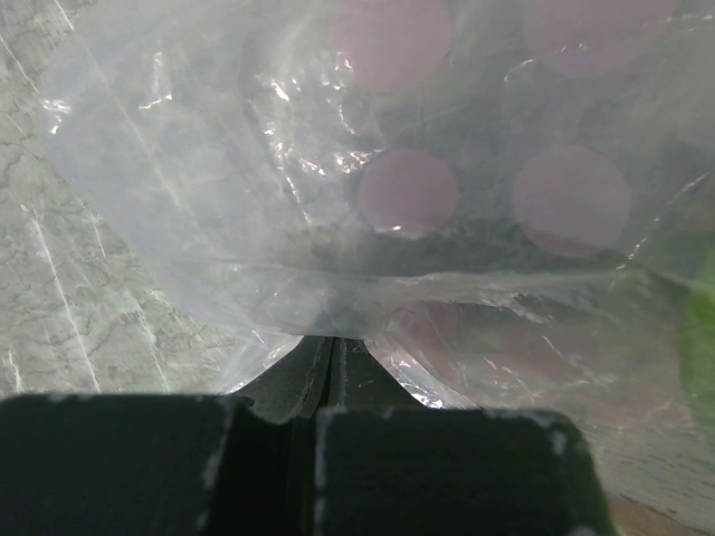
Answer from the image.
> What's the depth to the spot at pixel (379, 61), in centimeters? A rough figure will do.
Roughly 10 centimeters
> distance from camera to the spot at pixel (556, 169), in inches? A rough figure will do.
Roughly 4 inches
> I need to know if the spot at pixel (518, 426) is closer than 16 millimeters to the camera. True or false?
False
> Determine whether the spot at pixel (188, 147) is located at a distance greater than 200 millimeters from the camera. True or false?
False
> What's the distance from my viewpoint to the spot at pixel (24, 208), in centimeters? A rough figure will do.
Roughly 15 centimeters
